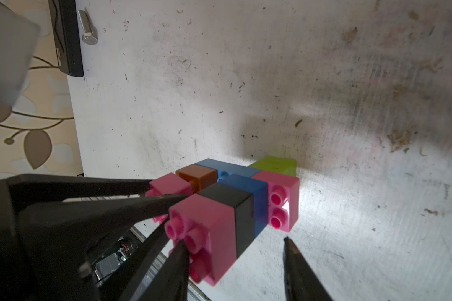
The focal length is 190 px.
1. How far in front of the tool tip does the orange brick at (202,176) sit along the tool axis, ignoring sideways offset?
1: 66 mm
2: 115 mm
1: 66 mm
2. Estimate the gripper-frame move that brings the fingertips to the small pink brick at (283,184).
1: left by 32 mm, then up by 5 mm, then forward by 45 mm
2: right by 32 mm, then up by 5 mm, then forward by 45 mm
2: right by 32 mm, then up by 5 mm, then forward by 45 mm
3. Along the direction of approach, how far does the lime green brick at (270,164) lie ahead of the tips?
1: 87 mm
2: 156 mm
1: 87 mm
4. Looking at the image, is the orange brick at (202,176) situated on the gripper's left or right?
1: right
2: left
2: left
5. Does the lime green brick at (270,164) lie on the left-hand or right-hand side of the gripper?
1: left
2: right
2: right
